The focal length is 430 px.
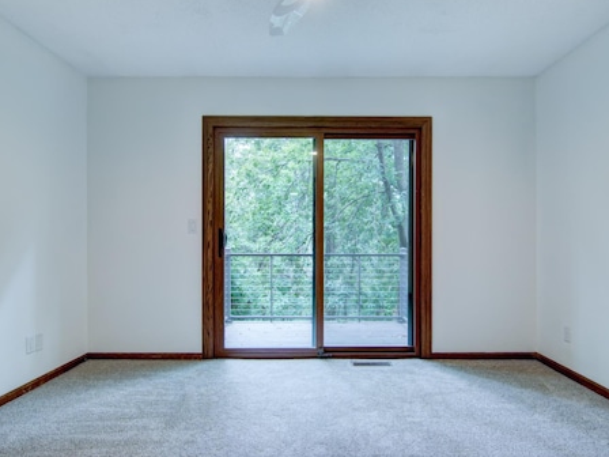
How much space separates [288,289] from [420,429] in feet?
5.78

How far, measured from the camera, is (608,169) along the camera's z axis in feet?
8.62

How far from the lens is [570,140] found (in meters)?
3.03

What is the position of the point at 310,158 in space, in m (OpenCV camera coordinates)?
(0.06, -0.59, 3.61)

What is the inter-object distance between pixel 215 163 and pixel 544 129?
8.75ft

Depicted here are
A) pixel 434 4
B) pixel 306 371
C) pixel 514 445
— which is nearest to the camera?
pixel 514 445

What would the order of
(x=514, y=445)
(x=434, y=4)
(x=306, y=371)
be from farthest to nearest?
1. (x=306, y=371)
2. (x=434, y=4)
3. (x=514, y=445)

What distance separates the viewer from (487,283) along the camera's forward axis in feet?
11.4

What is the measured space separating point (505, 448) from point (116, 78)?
12.2ft

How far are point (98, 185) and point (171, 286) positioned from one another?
1018mm

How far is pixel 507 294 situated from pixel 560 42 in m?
1.90

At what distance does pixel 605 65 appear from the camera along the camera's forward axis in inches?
104

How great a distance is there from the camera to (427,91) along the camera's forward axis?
3520 millimetres

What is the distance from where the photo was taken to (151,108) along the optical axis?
355cm

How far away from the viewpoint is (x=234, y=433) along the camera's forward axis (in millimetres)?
2179

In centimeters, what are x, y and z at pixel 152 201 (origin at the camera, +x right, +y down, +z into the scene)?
(-124, -21, 353)

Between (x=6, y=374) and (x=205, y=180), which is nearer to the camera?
(x=6, y=374)

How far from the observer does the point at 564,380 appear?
292 cm

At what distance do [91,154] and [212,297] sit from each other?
153cm

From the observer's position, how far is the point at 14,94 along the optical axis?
8.99ft

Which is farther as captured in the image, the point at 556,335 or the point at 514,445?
the point at 556,335

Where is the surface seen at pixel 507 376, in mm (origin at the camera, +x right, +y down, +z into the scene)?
(1477, 1070, 3030)
